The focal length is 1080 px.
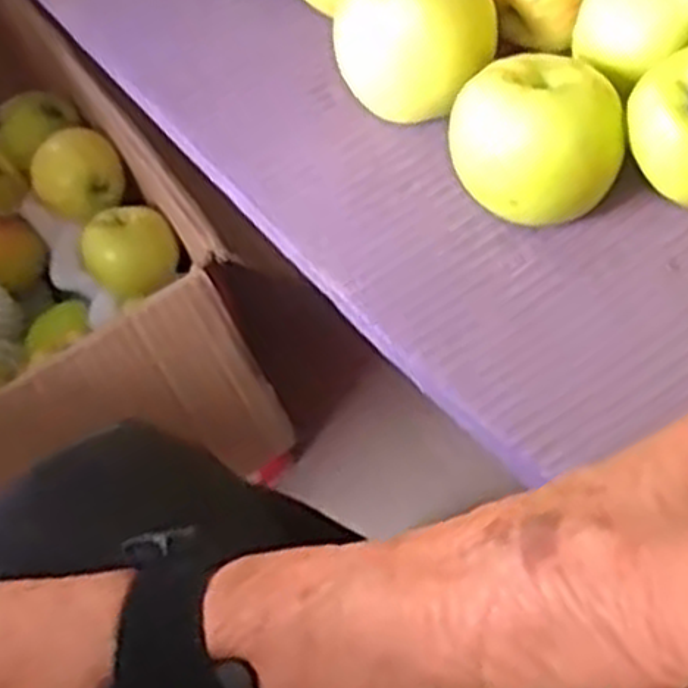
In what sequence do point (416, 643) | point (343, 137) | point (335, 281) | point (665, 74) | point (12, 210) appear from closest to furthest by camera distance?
1. point (416, 643)
2. point (665, 74)
3. point (335, 281)
4. point (343, 137)
5. point (12, 210)

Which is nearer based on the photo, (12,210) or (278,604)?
(278,604)

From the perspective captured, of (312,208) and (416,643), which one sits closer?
(416,643)

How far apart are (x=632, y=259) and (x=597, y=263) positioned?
0.014 meters

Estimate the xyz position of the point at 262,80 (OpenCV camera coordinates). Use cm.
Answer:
(-3.6, -11.9, 48.6)

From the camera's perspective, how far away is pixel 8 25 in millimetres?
869

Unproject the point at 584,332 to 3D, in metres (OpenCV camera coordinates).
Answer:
(0.088, -0.004, 0.387)

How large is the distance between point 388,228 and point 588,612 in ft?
0.817

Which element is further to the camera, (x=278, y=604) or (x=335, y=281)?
(x=335, y=281)

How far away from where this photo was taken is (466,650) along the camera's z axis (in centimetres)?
21.7

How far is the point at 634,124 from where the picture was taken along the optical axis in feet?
1.266

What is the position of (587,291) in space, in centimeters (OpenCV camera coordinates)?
(9.1, -2.0, 39.8)

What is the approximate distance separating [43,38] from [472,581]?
0.771 metres

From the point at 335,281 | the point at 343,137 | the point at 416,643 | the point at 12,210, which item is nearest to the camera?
the point at 416,643

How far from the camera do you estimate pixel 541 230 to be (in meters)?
0.416

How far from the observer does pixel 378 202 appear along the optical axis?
43.9cm

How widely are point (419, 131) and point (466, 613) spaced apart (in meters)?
0.286

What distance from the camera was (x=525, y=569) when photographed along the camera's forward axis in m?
0.211

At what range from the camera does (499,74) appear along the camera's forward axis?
1.293 ft

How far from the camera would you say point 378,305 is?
411 mm

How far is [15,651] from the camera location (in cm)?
25.7

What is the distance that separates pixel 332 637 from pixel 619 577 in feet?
0.207

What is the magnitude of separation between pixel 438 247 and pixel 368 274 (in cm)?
3.0
